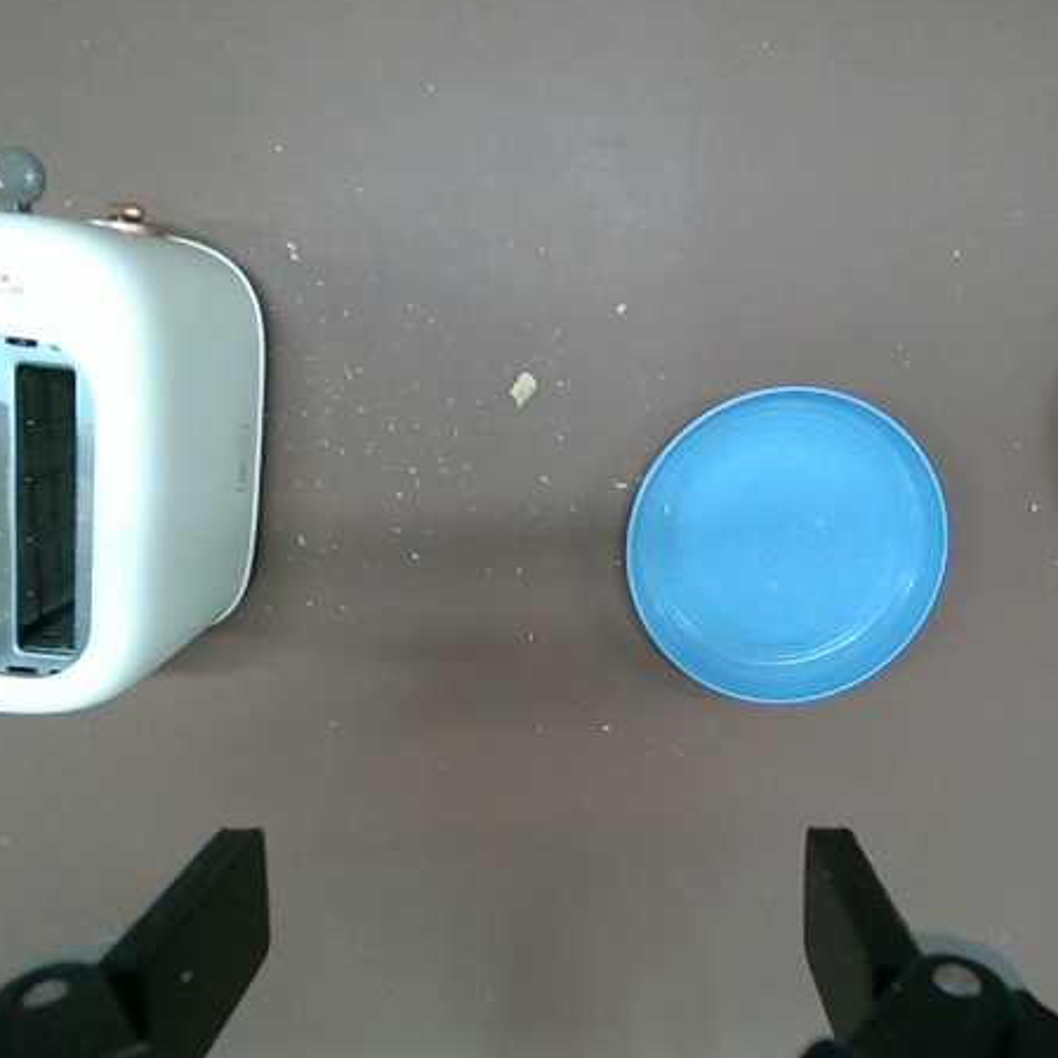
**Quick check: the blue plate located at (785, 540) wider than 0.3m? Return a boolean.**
False

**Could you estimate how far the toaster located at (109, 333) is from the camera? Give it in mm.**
~382mm

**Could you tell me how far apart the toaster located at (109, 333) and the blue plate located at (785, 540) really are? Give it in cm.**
~38.8cm

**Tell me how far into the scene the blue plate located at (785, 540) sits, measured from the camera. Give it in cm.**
~57.4cm

